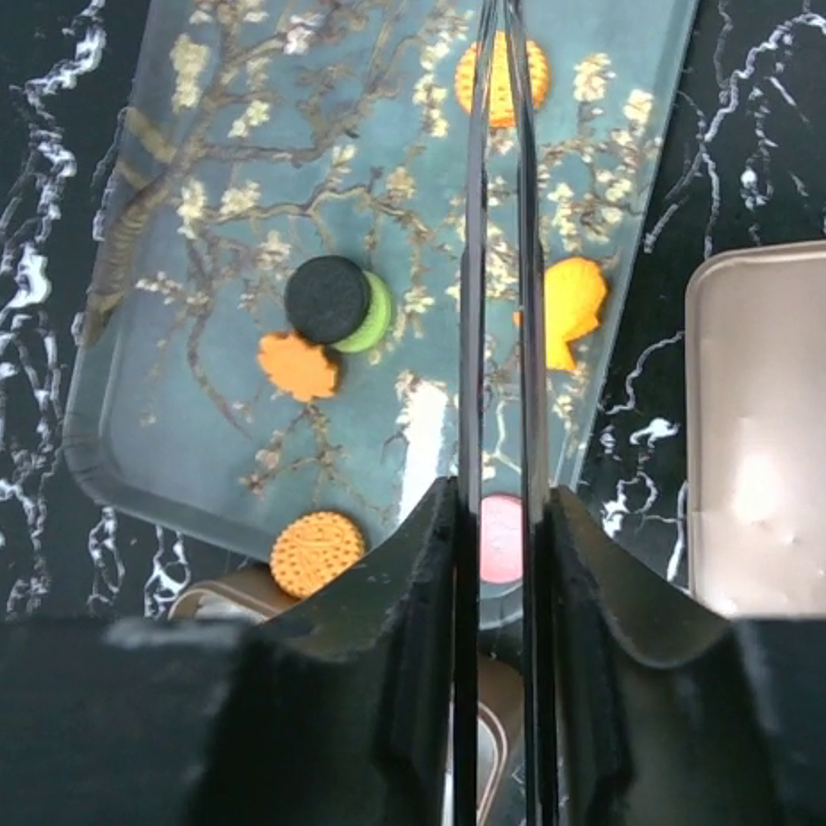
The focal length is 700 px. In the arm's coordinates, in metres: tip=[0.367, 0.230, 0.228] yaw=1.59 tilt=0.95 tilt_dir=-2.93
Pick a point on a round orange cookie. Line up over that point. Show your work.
Round orange cookie: pixel (320, 545)
Spot straight below the gripper: (615, 467)
Gap right in the image ≈ -0.153 m
Gap up in the image ≈ -0.041 m
Image right, in the arm's axes = (cos(yaw), sin(yaw)) = (cos(1.59), sin(1.59)) = (-0.019, 1.000)
Image up, in the arm's axes = (-sin(yaw), cos(yaw)) = (-1.000, -0.019)
Move = gap right · image right + gap up · image up = -0.153 · (-0.019, 1.000) + (-0.041) · (-1.000, -0.019) = (0.044, -0.152) m
Target = tip + move = (0.367, 0.230) + (0.044, -0.152) = (0.411, 0.078) m
Distance to move = √(0.044² + (-0.152)²) = 0.158 m
Already lined up (within 0.02 m)? 0.158 ≥ 0.02, so no
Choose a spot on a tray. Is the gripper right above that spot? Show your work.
Tray: pixel (297, 120)
Spot straight below the gripper: (615, 467)
Gap right in the image ≈ -0.173 m
Gap up in the image ≈ 0.194 m
Image right, in the arm's axes = (cos(yaw), sin(yaw)) = (cos(1.59), sin(1.59)) = (-0.019, 1.000)
Image up, in the arm's axes = (-sin(yaw), cos(yaw)) = (-1.000, -0.019)
Move = gap right · image right + gap up · image up = -0.173 · (-0.019, 1.000) + 0.194 · (-1.000, -0.019) = (-0.191, -0.177) m
Target = tip + move = (0.367, 0.230) + (-0.191, -0.177) = (0.176, 0.053) m
Distance to move = √((-0.191)² + (-0.177)²) = 0.260 m
Lined up (within 0.02 m)? 0.260 ≥ 0.02, so no
